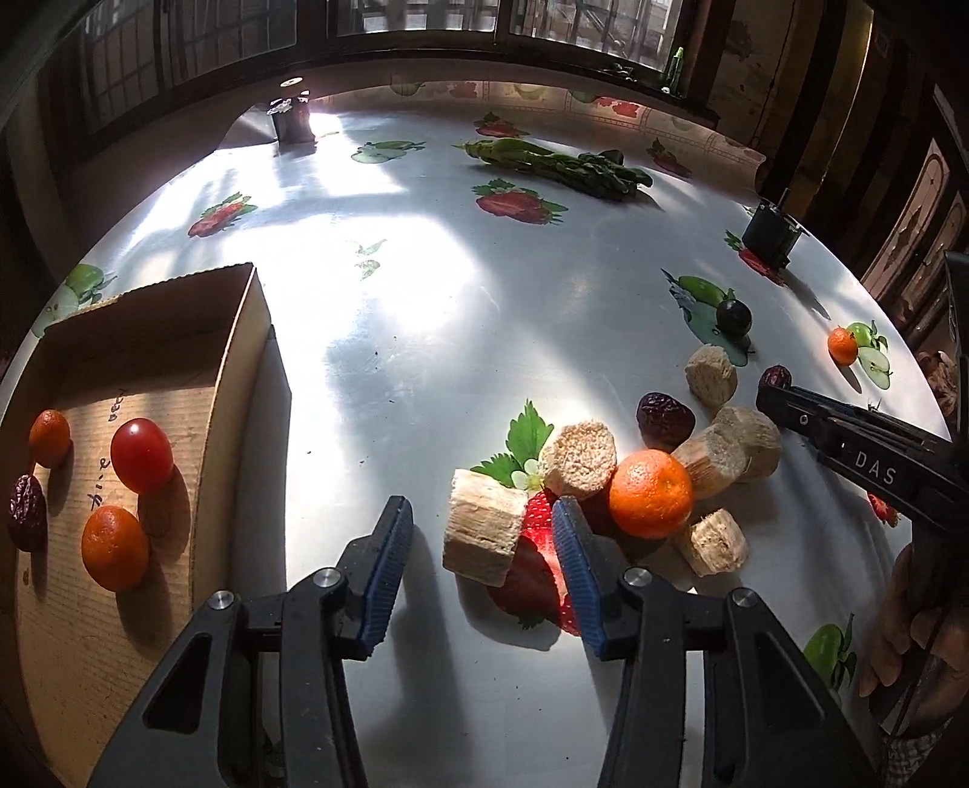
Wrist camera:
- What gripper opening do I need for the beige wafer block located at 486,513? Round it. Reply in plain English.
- 2 cm, roughly.
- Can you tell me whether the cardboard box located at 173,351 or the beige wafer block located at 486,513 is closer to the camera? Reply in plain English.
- Should be the beige wafer block.
